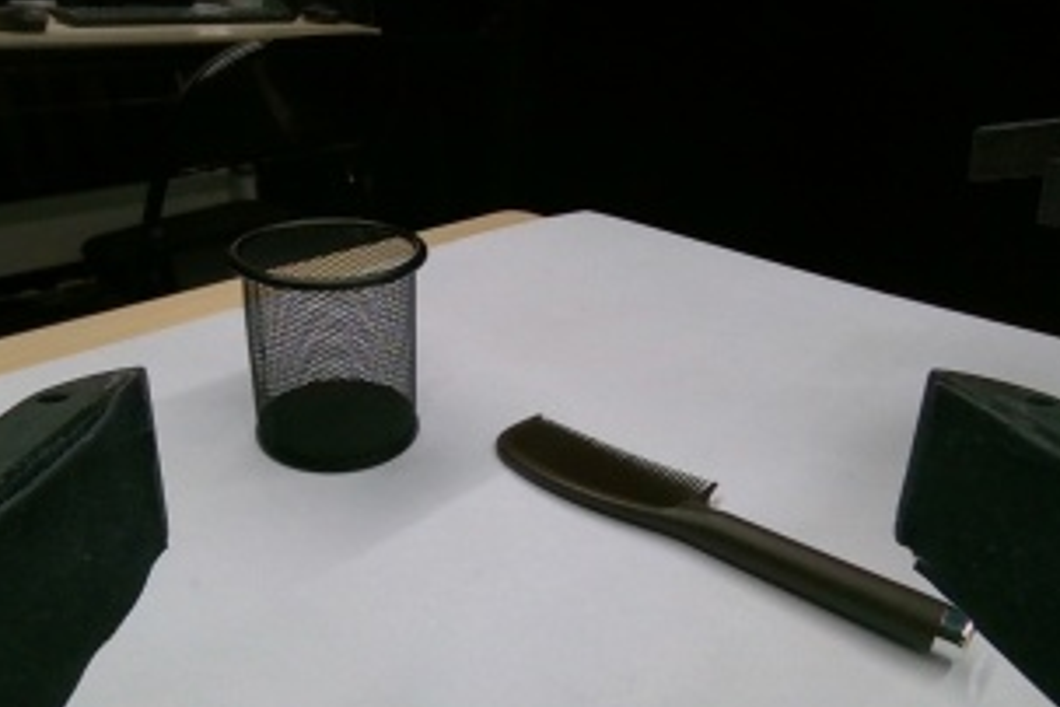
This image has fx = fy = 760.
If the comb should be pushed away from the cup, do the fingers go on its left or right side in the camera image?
left
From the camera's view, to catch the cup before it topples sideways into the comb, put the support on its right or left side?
right
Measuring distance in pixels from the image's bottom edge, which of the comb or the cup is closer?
the comb
